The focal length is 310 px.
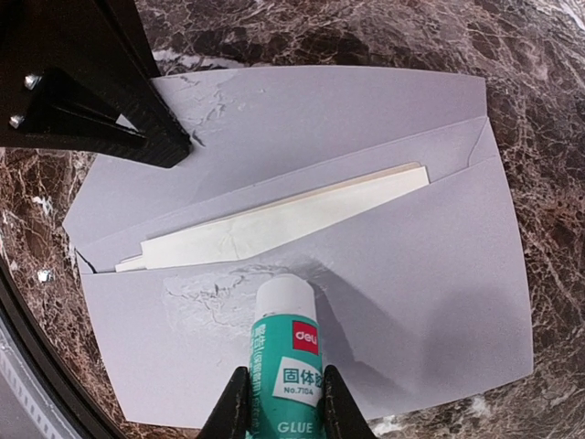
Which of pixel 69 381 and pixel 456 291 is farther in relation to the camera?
pixel 69 381

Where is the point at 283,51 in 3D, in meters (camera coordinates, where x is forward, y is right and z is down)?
(0.124, 0.000, -0.074)

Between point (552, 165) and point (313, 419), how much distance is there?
0.129 meters

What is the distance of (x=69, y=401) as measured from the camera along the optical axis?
17.0cm

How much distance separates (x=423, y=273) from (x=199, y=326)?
9.8cm

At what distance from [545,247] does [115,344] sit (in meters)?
0.216

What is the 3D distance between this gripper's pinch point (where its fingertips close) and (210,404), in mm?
66

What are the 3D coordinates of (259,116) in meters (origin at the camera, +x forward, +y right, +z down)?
(0.106, -0.009, -0.036)

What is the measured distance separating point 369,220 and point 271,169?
1.64 inches

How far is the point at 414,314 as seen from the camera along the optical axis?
110 mm

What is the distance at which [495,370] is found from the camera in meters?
0.101

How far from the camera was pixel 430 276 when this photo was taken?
108 mm

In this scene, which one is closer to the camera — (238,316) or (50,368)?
(238,316)

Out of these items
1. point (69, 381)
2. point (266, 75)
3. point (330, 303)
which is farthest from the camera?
point (69, 381)

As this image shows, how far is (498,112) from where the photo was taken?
0.330 ft

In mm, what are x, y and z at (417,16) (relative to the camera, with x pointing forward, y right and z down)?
(108, 58, -89)

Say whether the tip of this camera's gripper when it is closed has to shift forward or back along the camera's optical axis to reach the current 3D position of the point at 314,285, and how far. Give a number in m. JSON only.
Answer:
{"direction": "forward", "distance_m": 0.024}

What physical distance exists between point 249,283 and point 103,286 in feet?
0.292

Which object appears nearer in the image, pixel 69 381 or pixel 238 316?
pixel 238 316

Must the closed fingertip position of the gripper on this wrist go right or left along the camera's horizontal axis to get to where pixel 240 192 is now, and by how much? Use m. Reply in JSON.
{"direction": "left", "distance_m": 0.018}

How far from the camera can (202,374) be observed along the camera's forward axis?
13.3 centimetres

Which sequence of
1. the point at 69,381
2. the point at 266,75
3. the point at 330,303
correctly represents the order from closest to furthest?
the point at 266,75 → the point at 330,303 → the point at 69,381

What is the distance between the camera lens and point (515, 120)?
0.099 m

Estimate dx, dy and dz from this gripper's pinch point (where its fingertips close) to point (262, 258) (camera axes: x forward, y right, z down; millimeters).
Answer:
(29, -9, -37)

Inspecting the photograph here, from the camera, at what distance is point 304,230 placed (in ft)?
0.389

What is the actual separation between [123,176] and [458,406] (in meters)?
0.179

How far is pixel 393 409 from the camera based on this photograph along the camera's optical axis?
0.113 meters
